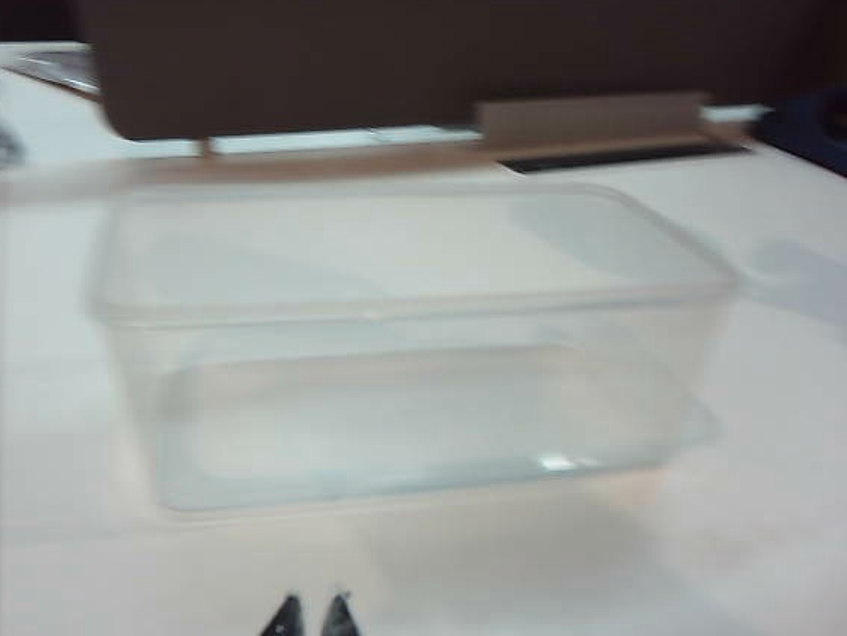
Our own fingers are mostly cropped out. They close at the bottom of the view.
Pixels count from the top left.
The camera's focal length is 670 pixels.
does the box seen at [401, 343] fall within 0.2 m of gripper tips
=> nope
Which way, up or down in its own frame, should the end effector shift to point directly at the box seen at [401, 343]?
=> down
